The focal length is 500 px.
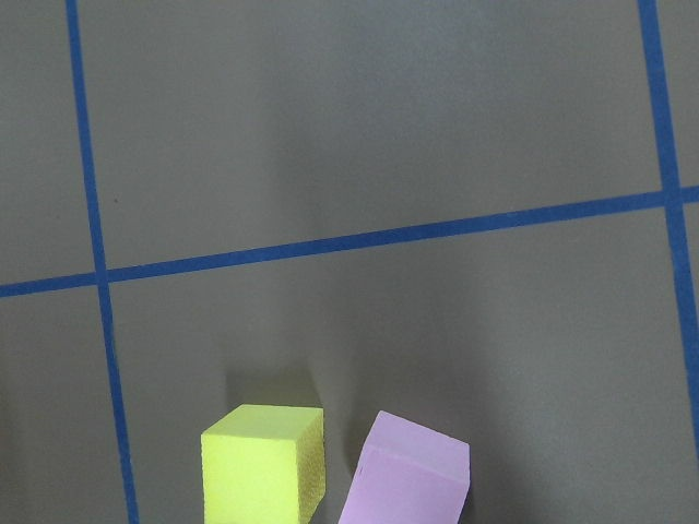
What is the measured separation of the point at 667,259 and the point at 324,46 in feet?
0.851

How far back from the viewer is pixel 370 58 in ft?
1.113

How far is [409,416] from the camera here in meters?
0.343

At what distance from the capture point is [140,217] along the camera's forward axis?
15.01 inches

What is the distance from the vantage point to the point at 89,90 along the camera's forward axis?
387 millimetres

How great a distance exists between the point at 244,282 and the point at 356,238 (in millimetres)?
89

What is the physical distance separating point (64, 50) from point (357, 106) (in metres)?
0.239

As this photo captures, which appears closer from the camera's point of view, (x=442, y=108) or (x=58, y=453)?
(x=442, y=108)

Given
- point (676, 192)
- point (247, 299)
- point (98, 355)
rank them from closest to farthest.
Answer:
point (676, 192)
point (247, 299)
point (98, 355)

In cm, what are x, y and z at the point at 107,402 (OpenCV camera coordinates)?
(-18.9, 11.1, 39.3)

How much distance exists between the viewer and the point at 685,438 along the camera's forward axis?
0.307m

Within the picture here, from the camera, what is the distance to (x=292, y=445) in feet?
0.974

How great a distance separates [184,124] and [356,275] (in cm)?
16.9

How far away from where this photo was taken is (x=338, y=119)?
34.6cm

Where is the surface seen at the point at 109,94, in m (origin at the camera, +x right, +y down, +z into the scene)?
(-0.183, -0.126, 0.383)

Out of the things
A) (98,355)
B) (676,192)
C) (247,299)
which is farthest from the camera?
(98,355)

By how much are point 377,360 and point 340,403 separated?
0.041 meters

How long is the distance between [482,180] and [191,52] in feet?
0.748

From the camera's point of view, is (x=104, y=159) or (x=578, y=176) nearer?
(x=578, y=176)

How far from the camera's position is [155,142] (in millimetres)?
376

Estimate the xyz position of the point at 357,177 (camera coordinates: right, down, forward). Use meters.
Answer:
(0.005, -0.057, 0.344)

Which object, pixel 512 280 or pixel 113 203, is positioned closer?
pixel 512 280

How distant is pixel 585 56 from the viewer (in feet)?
1.019
